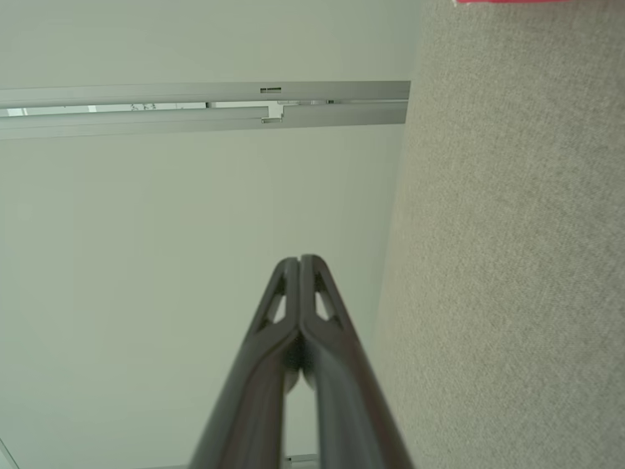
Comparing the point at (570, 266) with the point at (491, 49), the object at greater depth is the point at (491, 49).
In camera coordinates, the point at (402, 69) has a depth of 63.6 cm.
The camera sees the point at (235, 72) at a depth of 61.7 cm.
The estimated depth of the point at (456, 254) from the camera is 30.3 cm.
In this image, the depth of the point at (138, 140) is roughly 64.4 cm.
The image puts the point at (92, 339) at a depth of 81.6 cm.
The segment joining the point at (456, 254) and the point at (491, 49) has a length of 13.6 cm.
